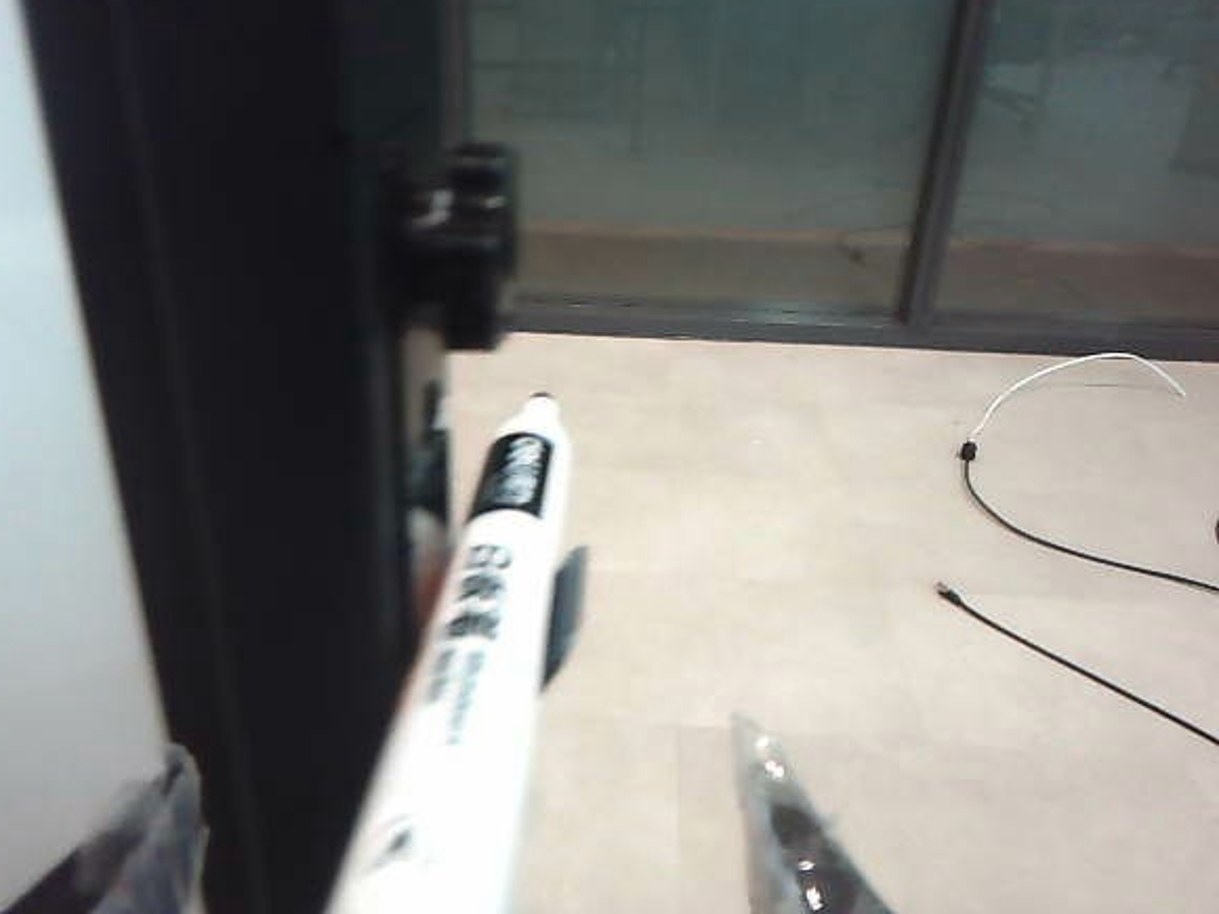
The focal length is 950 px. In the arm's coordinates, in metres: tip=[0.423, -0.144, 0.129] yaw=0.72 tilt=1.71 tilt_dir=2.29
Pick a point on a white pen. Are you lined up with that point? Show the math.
White pen: at (486, 620)
Spot straight below the gripper: (469, 781)
Offset right in the image ≈ 0.000 m
Offset up in the image ≈ 0.026 m
Image right, in the arm's axes = (cos(yaw), sin(yaw)) = (cos(0.72), sin(0.72)) = (0.752, 0.659)
Image up, in the arm's axes = (-sin(yaw), cos(yaw)) = (-0.659, 0.752)
Move = offset right × image right + offset up × image up = 0.000 × (0.752, 0.659) + 0.026 × (-0.659, 0.752) = (-0.017, 0.020) m
Target = tip + move = (0.423, -0.144) + (-0.017, 0.020) = (0.406, -0.124) m
Length of the move = √((-0.017)² + 0.020²) = 0.026 m
Lined up (within 0.02 m)? 0.026 ≥ 0.02, so no
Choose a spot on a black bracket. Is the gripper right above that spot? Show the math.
Black bracket: at (463, 242)
Spot straight below the gripper: (469, 781)
Offset right in the image ≈ -0.003 m
Offset up in the image ≈ 0.027 m
Image right, in the arm's axes = (cos(yaw), sin(yaw)) = (cos(0.72), sin(0.72)) = (0.752, 0.659)
Image up, in the arm's axes = (-sin(yaw), cos(yaw)) = (-0.659, 0.752)
Move = offset right × image right + offset up × image up = -0.003 × (0.752, 0.659) + 0.027 × (-0.659, 0.752) = (-0.020, 0.018) m
Target = tip + move = (0.423, -0.144) + (-0.020, 0.018) = (0.403, -0.126) m
Length of the move = √((-0.020)² + 0.018²) = 0.027 m
Lined up (within 0.02 m)? 0.027 ≥ 0.02, so no
